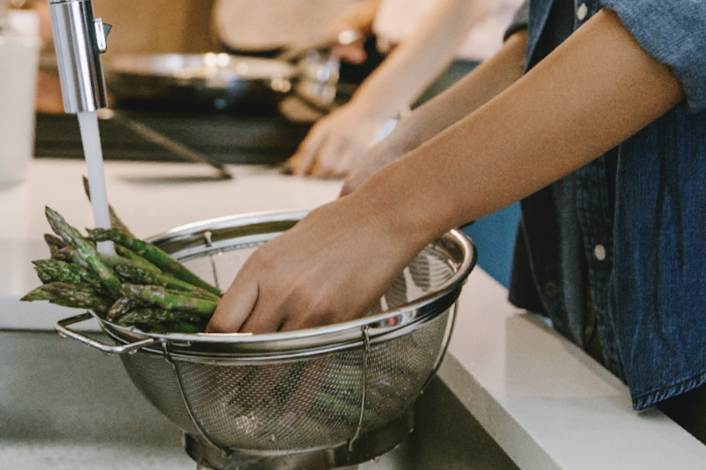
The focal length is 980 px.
How far away from the viewer does the stainless steel pan sit? Give it in centimeters.

116.9cm

depth of the asparagus spear at <152, 256>
Give it in centimeters.

66.0cm

Teleop here, how wide is the asparagus spear at <152, 256> so I can set the jaws? Give it in centimeters.

1.1cm

Estimate the physical length of the colander base ring from the picture. Give it in centimeters.

13.8cm

Report the depth value at the colander base ring. Give it in centimeters.

61.0cm

